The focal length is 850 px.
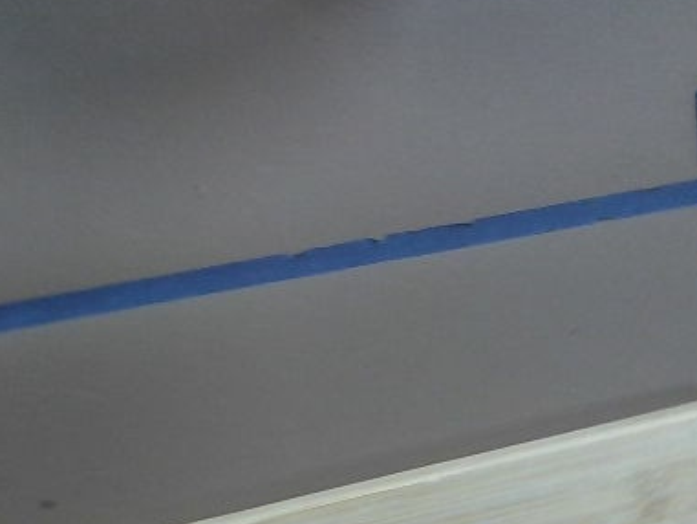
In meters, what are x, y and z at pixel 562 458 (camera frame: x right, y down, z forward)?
(0.076, 0.070, 0.305)

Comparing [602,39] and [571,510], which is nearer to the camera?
[571,510]

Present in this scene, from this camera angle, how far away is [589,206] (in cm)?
33.1

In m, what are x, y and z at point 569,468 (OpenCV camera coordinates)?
(0.079, 0.074, 0.306)

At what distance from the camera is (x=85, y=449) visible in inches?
11.55

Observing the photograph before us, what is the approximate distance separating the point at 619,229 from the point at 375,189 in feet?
0.31

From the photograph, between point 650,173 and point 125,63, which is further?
point 650,173

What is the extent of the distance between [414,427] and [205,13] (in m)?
0.17

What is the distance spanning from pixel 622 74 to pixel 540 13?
4.0 centimetres

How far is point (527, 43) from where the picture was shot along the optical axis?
0.33m

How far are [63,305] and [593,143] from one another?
0.681 ft

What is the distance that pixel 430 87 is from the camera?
0.33 metres

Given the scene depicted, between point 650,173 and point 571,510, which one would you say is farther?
point 650,173

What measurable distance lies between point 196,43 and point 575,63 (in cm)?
14.5

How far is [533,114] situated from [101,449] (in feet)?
0.66

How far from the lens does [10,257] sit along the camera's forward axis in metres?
0.30

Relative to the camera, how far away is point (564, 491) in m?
0.30

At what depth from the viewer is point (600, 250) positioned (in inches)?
12.98

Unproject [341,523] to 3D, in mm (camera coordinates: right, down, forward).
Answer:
(-3, 90, 291)

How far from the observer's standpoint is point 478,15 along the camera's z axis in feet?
1.08

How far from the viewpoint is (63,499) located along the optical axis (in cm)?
29.0
